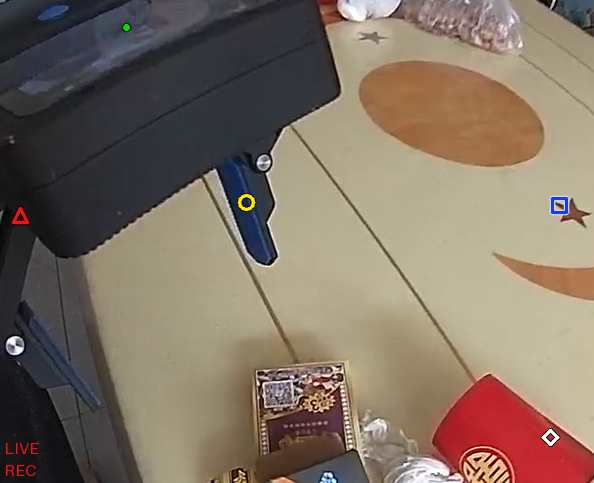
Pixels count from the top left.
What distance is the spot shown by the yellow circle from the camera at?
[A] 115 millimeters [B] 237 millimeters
B
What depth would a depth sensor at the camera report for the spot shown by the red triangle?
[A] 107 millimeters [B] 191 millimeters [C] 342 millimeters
A
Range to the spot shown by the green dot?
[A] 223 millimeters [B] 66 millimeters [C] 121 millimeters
C
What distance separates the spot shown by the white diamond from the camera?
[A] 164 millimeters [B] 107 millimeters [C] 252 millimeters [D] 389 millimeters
C
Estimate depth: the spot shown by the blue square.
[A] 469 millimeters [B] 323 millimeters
A
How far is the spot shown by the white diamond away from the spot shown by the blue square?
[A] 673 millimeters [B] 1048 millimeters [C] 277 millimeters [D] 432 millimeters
C
